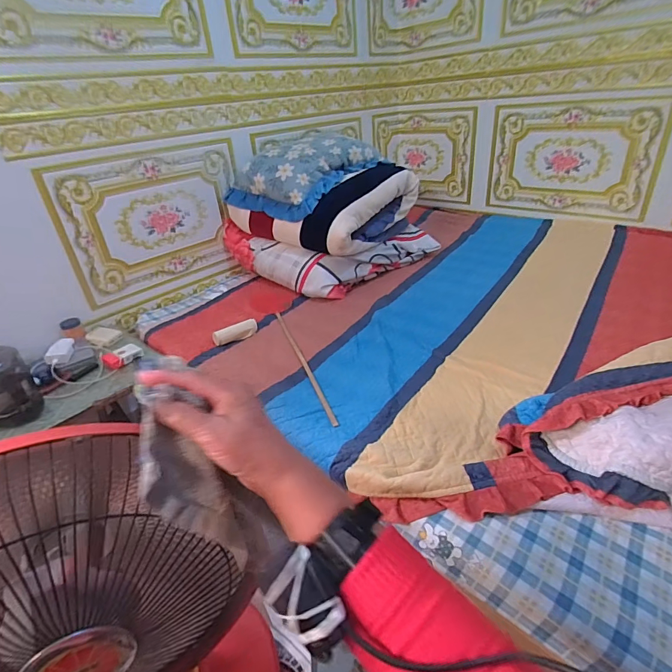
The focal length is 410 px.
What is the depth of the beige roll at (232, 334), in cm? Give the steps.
Edges: (213, 341), (257, 325)
Actual size ≈ 13.9 cm
Apparent size = √((257 - 213)² + (341 - 325)²) = 47 px
Depth = focal length × actual size / apparent size = 410 × 13.9 / 47 = 121.3 cm
